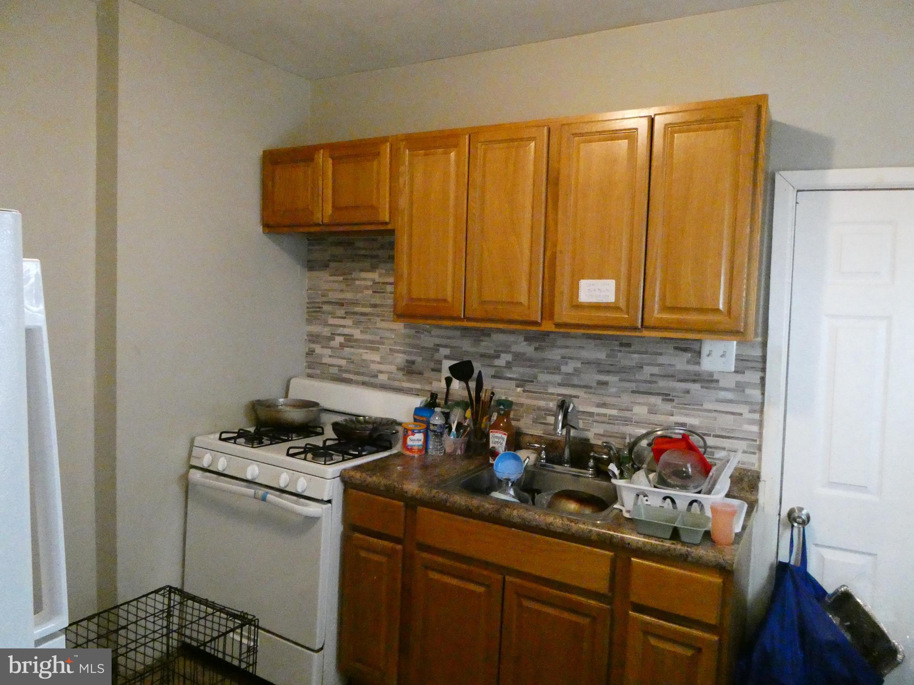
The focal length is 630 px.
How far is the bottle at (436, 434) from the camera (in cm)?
275.3
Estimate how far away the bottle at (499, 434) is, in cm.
266.6
